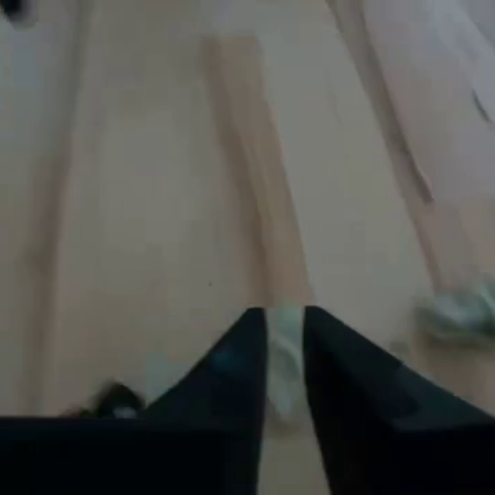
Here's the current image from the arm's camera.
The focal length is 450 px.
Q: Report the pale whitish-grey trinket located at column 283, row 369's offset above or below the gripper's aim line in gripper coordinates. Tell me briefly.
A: Go 30 millimeters down.
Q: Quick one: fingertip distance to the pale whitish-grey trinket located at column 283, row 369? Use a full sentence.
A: The fingertips are 40 millimeters from the pale whitish-grey trinket located at column 283, row 369.
